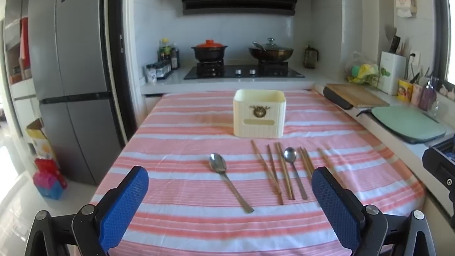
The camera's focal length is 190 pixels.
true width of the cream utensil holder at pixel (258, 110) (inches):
6
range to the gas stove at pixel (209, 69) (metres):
1.25
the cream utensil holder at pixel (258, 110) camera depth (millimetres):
571
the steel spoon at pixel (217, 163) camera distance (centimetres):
47
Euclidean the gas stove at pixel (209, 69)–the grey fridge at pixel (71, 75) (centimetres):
94
